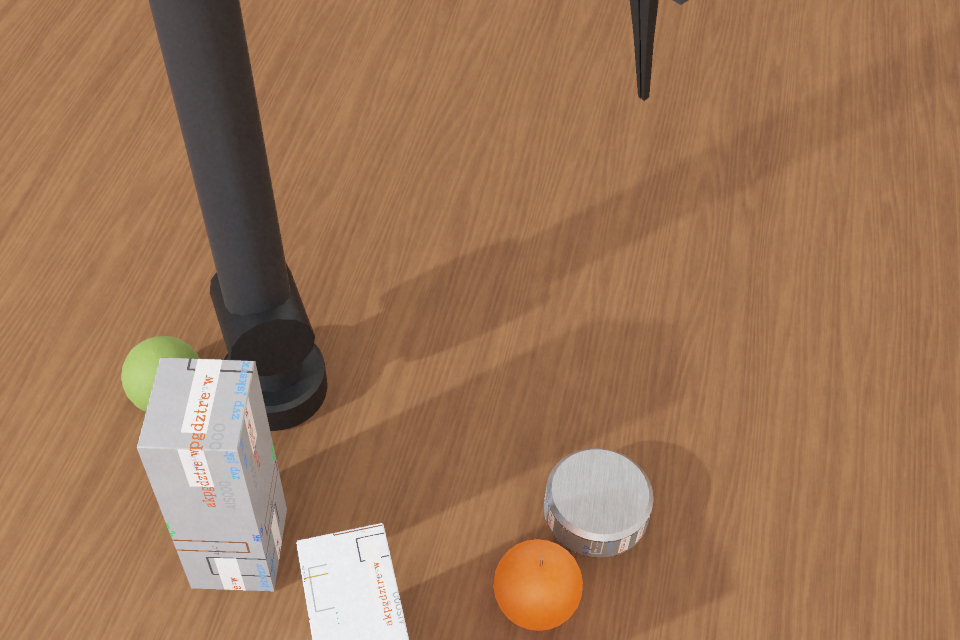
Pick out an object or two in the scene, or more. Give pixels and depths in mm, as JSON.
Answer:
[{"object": "can", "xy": [598, 502], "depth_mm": 878}]

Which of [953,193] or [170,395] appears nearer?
[170,395]

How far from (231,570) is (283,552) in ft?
0.185

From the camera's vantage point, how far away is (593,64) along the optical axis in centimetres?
127.9

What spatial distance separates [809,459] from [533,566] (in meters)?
0.283

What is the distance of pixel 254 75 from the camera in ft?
4.104

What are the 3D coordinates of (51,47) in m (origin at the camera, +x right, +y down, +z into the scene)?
(-0.487, -0.309, 1.273)

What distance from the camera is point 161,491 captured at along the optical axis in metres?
0.748

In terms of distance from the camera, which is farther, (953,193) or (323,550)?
(953,193)

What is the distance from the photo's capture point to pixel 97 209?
1.114 metres

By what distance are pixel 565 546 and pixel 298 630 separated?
0.216m

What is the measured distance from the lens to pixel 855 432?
96.8 cm

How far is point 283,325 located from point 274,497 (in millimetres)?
131

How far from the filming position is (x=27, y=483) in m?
0.915

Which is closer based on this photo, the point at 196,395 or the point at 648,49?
the point at 196,395

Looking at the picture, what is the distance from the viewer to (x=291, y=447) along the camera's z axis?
0.944 meters

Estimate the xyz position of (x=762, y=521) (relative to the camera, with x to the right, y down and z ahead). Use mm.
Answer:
(229, 164, 911)

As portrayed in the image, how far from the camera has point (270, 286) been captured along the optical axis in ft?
2.762
